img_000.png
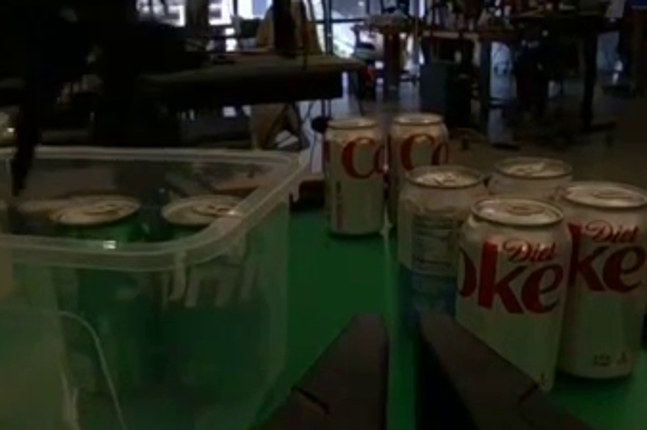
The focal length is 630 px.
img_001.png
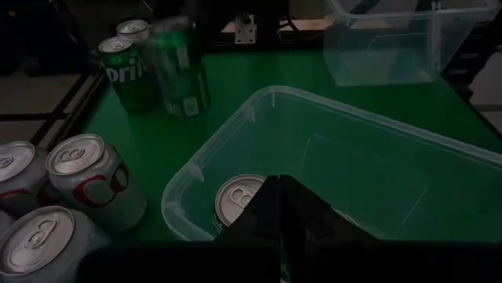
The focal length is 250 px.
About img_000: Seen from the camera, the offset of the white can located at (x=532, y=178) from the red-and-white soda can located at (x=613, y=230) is 0.025 m to the left, 0.036 m up and 0.068 m forward.
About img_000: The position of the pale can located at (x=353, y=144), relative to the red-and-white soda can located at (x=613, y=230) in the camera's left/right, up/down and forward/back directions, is 0.141 m to the left, 0.088 m up and 0.274 m forward.
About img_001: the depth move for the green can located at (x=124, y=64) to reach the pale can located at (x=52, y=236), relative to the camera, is closer
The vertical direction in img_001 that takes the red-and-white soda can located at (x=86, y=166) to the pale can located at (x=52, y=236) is down.
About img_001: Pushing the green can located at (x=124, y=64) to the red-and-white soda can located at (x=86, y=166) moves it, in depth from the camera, closer
